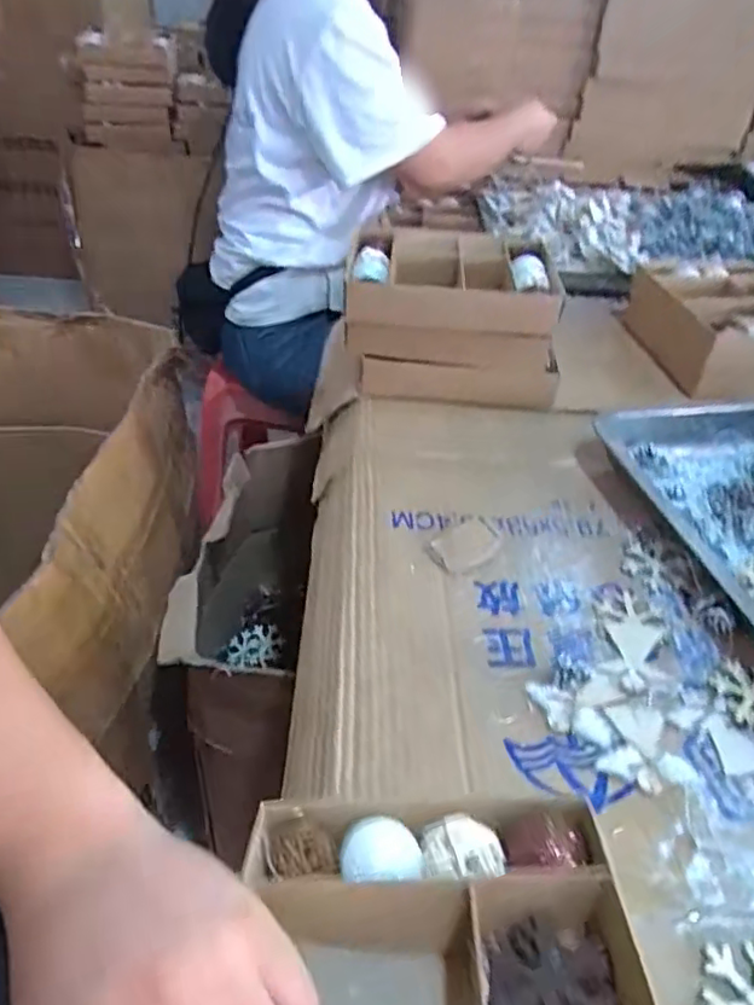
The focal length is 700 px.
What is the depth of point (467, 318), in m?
0.689
